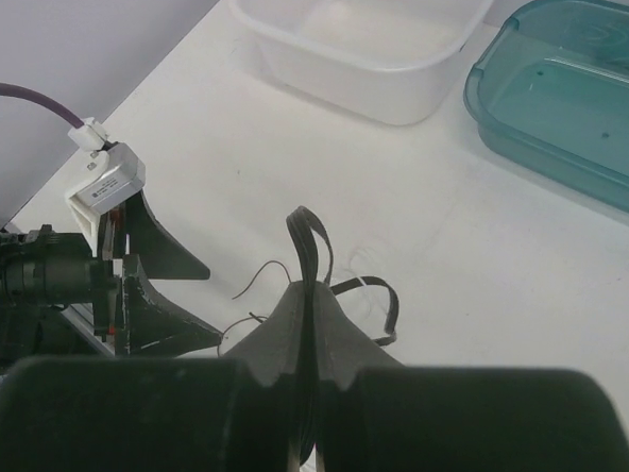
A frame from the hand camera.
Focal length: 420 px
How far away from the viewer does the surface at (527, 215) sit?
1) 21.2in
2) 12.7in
1) 21.2in

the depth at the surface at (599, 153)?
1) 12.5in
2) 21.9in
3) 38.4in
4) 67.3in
2) 21.9in

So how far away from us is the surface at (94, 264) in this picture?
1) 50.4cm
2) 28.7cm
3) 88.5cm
2) 28.7cm

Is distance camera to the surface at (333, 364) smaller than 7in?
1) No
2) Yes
2) Yes

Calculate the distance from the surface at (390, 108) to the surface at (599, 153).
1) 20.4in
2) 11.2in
2) 11.2in

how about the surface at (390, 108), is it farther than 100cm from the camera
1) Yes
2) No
2) No

